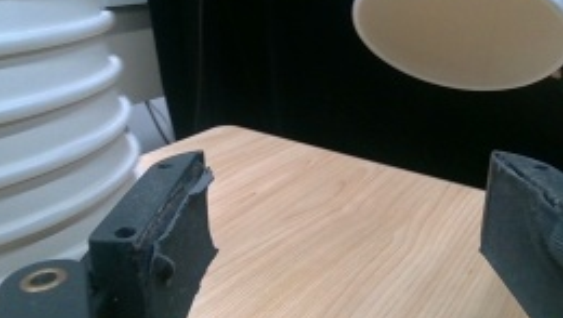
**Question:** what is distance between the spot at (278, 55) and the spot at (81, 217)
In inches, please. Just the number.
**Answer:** 56

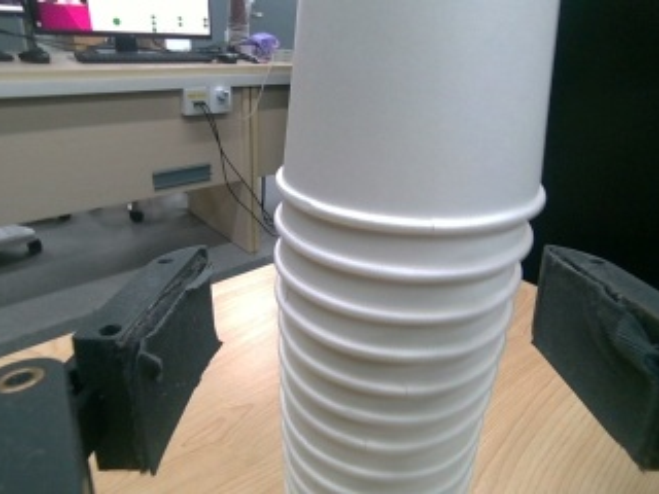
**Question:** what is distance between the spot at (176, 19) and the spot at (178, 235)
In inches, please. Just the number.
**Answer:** 34

